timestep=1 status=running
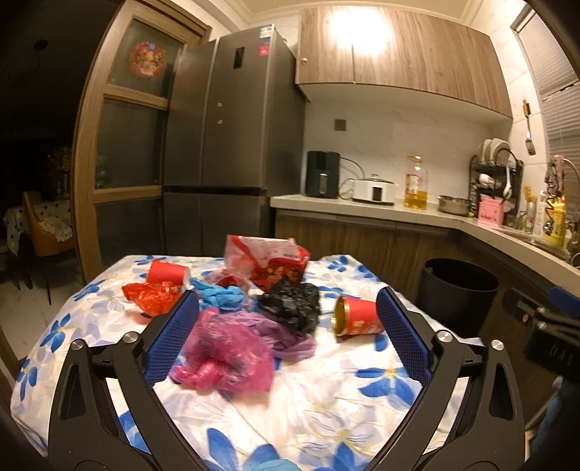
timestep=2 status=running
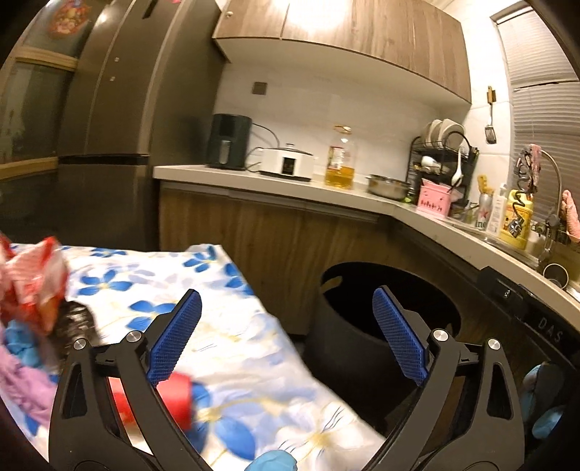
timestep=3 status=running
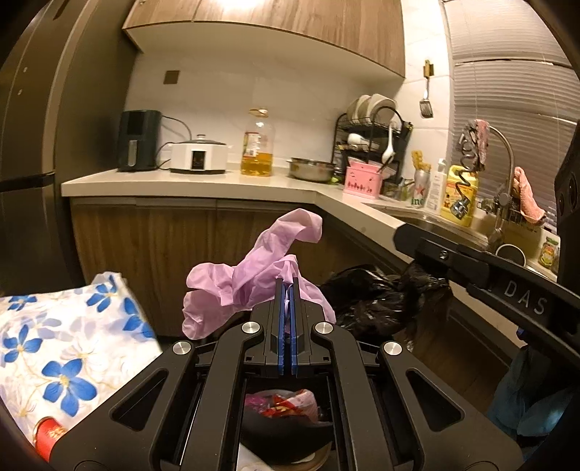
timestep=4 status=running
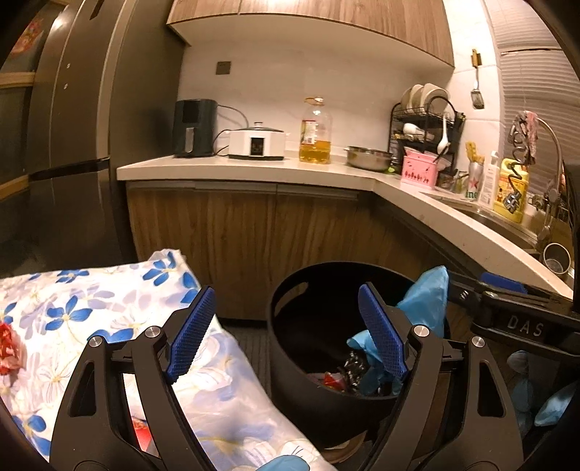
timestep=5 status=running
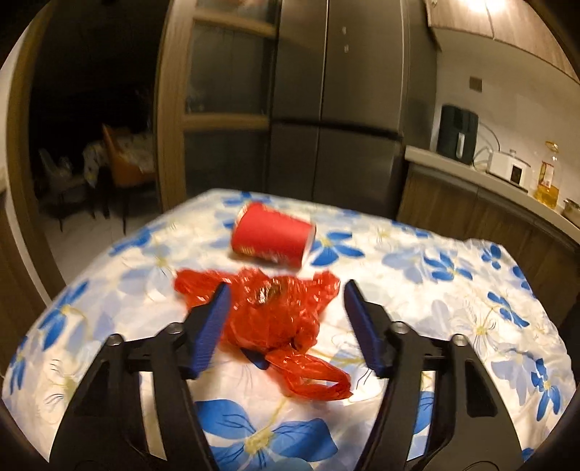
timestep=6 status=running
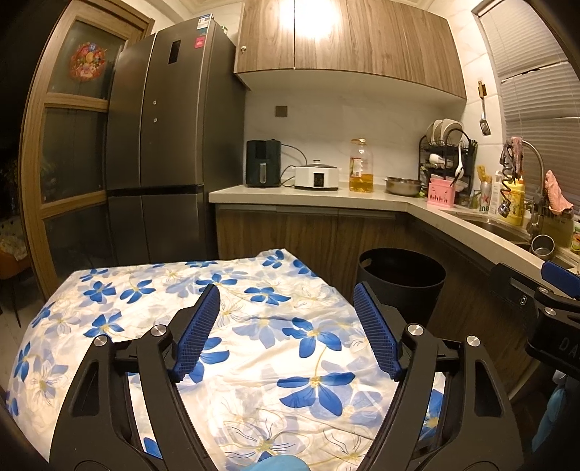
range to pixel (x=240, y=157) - 147.6 cm
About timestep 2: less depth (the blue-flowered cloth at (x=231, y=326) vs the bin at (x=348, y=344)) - the bin
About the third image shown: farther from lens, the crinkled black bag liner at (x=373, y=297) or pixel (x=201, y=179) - pixel (x=201, y=179)
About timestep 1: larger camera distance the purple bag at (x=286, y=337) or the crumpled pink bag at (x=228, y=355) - the purple bag
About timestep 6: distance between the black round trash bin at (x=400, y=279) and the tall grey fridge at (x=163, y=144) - 112.3 cm
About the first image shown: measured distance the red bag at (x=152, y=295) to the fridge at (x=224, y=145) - 91.7 cm
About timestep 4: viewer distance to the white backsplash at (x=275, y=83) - 106.1 cm
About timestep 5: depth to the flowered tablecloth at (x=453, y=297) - 22.0 cm
